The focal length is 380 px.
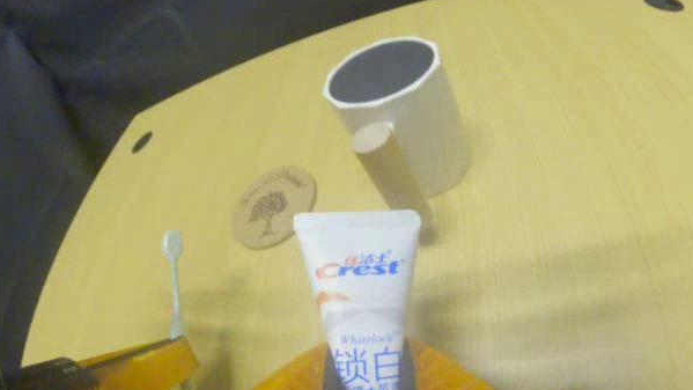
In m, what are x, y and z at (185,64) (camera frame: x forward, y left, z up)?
(0.697, 0.347, 0.315)

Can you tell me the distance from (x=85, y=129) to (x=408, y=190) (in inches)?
42.15

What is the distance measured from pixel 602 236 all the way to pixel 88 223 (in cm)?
68.9

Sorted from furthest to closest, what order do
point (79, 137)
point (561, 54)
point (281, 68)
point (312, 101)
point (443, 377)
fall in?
point (79, 137) → point (281, 68) → point (312, 101) → point (561, 54) → point (443, 377)

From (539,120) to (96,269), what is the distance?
55.4 centimetres

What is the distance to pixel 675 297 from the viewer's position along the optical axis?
0.133m

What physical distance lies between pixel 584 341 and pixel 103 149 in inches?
45.76

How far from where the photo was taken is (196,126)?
535mm

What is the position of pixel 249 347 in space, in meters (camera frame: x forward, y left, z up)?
(0.243, 0.072, -0.126)

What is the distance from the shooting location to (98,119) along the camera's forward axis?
2.828ft

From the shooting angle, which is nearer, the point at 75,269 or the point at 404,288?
the point at 404,288

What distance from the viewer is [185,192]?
42.1cm

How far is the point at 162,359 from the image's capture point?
177 mm

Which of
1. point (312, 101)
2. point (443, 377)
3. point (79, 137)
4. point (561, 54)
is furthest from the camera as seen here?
point (79, 137)

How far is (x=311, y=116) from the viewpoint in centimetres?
40.2

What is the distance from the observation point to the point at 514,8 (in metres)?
0.384

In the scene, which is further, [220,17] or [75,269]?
[220,17]

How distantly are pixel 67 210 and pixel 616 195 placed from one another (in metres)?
1.031

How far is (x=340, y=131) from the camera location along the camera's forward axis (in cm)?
35.9

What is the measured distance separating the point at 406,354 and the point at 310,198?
0.202 m

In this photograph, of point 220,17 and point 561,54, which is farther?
point 220,17

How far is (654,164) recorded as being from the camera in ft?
0.606

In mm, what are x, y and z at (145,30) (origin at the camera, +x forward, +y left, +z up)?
(620, 425, 386)
